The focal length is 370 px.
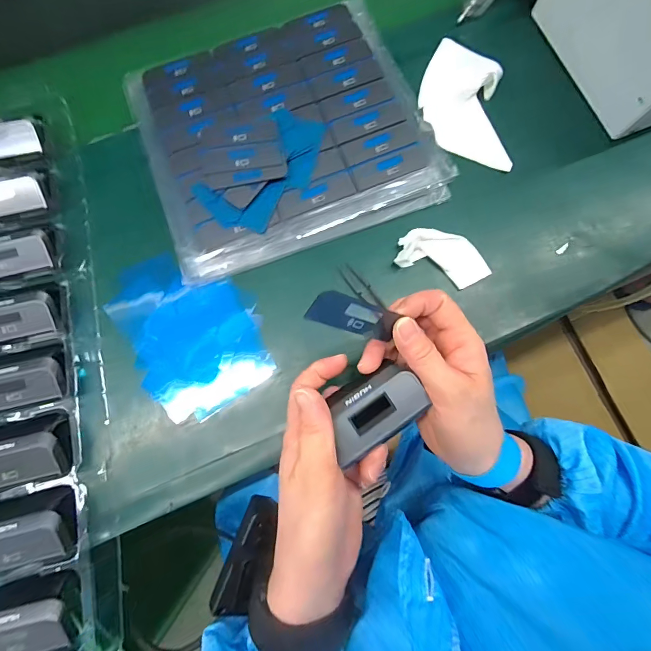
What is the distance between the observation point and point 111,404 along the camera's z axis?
328 mm

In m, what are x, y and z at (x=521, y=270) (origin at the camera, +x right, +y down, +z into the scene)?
(0.188, -0.053, 0.348)

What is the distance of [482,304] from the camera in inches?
13.19

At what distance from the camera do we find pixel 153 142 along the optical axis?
0.35m

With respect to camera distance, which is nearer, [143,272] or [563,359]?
[143,272]

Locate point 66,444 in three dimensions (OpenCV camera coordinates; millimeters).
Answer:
(-207, 94, 307)

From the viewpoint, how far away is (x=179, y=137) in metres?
0.34

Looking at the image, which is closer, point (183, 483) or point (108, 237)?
point (183, 483)

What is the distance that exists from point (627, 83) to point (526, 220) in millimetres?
145

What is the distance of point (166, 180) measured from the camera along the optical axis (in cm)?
34.0

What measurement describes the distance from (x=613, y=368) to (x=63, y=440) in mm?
886

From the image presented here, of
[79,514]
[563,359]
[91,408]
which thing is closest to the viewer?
[79,514]

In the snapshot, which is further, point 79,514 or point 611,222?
point 611,222

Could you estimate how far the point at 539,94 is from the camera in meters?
0.39

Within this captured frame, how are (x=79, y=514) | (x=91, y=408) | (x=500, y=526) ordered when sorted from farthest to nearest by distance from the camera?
1. (x=91, y=408)
2. (x=79, y=514)
3. (x=500, y=526)

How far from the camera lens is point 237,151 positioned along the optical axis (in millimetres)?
330

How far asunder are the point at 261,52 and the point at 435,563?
45.9cm

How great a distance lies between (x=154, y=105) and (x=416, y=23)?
11.73 inches

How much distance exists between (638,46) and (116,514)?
0.59m

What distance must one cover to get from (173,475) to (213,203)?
0.24 metres

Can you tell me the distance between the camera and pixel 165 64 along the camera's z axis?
14.47 inches

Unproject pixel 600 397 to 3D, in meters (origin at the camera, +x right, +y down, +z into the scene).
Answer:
(0.543, 0.139, 0.735)

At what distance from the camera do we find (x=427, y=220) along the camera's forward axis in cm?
35.1
